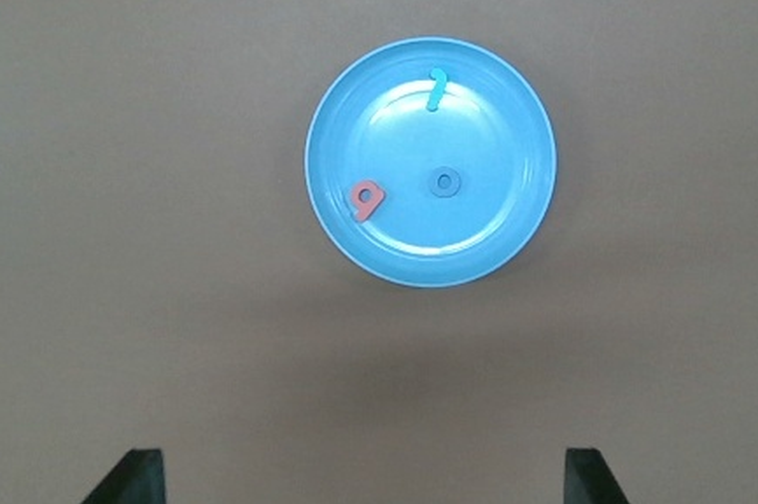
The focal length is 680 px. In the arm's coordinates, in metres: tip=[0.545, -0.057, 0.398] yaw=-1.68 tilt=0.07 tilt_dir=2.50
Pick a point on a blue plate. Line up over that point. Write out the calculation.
Blue plate: pixel (429, 160)
Where the gripper would land: (415, 210)
Error right in the image: about 0.013 m
Error up in the image: about 0.041 m
Image right, in the arm's axes = (cos(yaw), sin(yaw)) = (cos(-1.68), sin(-1.68)) = (-0.109, -0.994)
Image up, in the arm's axes = (-sin(yaw), cos(yaw)) = (0.994, -0.109)
Move = error right * image right + error up * image up = 0.013 * (-0.109, -0.994) + 0.041 * (0.994, -0.109) = (0.039, -0.017) m
New position = tip + move = (0.545, -0.057) + (0.039, -0.017) = (0.584, -0.074) m
Length of the move = sqrt(0.039^2 + (-0.017)^2) = 0.043 m
Lined up to begin with (within 0.02 m)? 0.043 >= 0.02, so no
